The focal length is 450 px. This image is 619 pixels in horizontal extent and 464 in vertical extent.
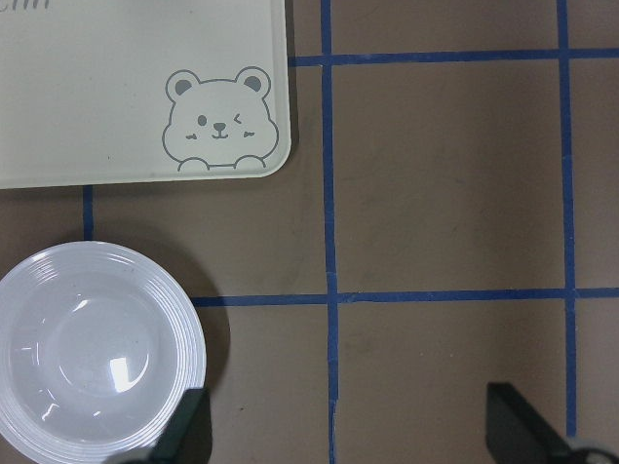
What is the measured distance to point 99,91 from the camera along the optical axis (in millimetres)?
454

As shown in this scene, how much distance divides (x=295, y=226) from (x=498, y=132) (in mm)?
223

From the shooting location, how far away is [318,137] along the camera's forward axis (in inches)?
17.83

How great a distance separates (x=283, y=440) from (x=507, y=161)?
358mm

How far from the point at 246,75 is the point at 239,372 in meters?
0.297

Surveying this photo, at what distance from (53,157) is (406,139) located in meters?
0.354

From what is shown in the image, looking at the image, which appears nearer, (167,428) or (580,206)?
(167,428)

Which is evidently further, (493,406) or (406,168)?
(406,168)

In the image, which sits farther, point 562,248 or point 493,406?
point 562,248

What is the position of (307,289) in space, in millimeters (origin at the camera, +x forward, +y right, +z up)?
(455, -2, -57)

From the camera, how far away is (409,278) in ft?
1.487

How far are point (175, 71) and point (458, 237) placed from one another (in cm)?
32.6

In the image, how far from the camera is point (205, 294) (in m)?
0.457

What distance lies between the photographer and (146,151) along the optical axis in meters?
0.454

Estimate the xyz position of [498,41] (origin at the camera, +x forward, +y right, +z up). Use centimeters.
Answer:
(44.9, 18.8, 19.0)

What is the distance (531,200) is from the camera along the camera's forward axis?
45.0 cm

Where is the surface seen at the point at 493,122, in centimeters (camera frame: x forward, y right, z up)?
(45.0, 18.3, 10.9)

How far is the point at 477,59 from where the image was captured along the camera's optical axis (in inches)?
17.69

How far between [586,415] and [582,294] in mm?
122

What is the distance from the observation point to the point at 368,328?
0.454m

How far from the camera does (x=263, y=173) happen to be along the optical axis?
450 millimetres
